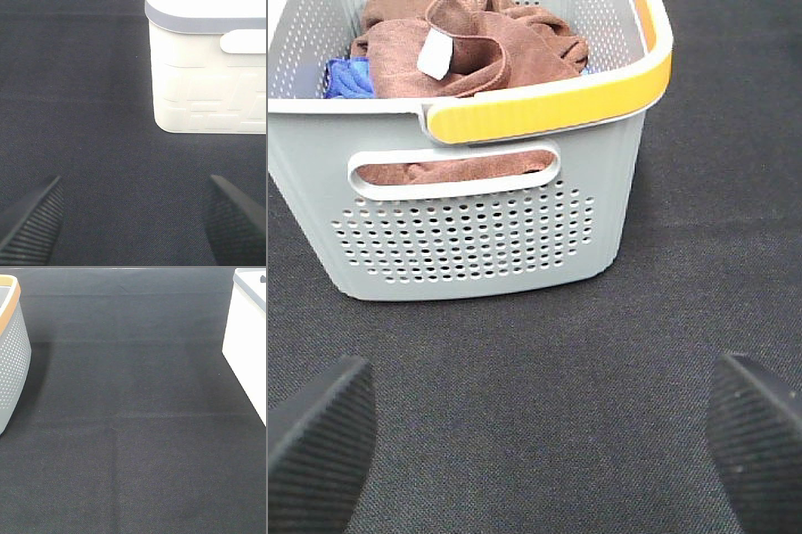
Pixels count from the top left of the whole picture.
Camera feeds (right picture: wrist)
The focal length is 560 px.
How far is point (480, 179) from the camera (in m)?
0.364
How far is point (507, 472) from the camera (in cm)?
34.5
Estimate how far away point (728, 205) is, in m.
0.489
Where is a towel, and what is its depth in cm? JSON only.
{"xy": [486, 57], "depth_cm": 44.8}
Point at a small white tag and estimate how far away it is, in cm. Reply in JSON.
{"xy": [435, 52], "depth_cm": 45.0}
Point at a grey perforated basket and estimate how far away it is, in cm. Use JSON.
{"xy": [463, 228], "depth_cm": 36.2}
